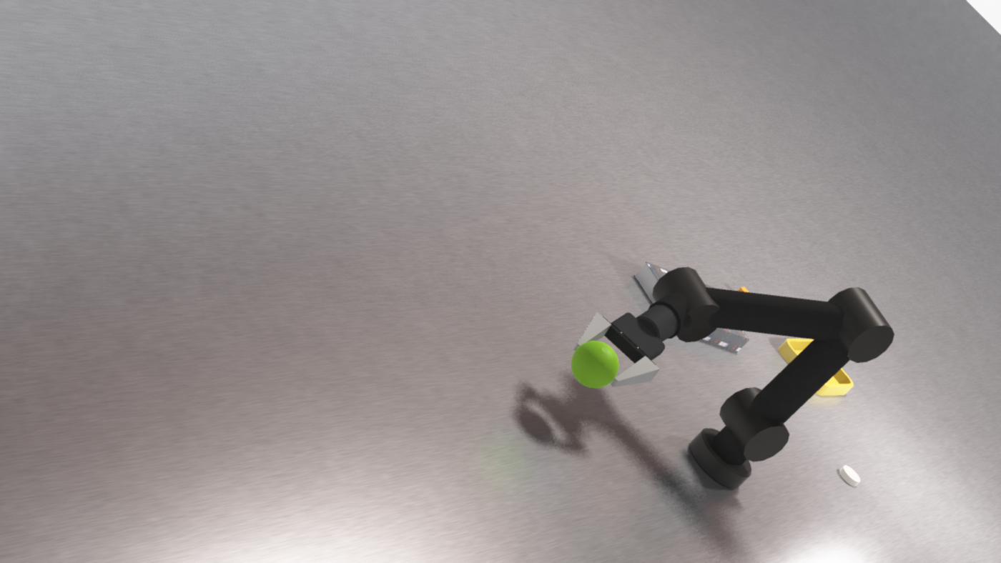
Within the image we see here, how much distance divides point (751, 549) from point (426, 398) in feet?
2.125

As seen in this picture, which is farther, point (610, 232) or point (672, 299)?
point (610, 232)

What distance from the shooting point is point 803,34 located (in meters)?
6.394

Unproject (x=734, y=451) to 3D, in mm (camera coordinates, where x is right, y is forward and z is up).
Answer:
(365, 3688, -266)

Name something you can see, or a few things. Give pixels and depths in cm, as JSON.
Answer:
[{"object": "cap", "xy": [849, 476], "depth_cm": 407.2}]

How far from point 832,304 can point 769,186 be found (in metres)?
1.510

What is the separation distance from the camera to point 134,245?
300.5cm

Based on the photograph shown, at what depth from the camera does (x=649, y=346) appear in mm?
3503

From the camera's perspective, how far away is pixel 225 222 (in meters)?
3.225

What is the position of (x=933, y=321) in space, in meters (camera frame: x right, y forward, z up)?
(0.946, 5.171, -0.087)

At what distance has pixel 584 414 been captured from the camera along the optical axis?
3.548m

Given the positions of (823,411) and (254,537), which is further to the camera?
(823,411)

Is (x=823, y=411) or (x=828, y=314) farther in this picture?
(x=823, y=411)

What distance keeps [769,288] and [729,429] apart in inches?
36.67

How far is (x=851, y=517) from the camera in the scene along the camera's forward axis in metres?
3.967

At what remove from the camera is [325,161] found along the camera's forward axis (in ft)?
11.838

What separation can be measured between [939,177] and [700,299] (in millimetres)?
2776

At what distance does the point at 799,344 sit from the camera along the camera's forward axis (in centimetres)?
440.0
